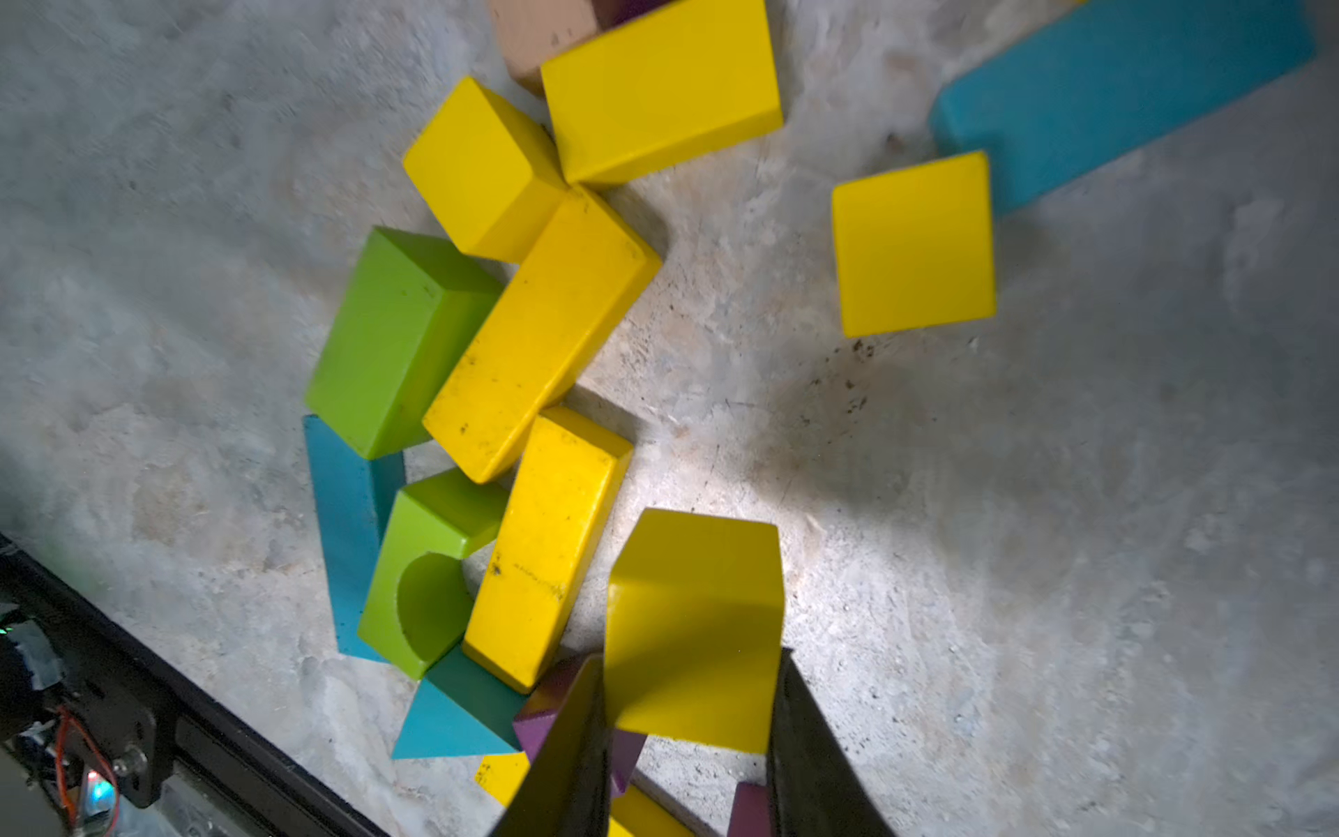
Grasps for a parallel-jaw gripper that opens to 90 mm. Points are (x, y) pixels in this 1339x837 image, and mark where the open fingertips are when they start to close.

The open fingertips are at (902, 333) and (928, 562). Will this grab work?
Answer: No

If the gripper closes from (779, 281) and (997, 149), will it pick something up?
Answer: Yes

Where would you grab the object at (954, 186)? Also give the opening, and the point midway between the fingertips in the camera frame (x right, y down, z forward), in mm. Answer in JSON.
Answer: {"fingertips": [[895, 151], [914, 361]], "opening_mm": 50, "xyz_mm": [58, -37, 122]}

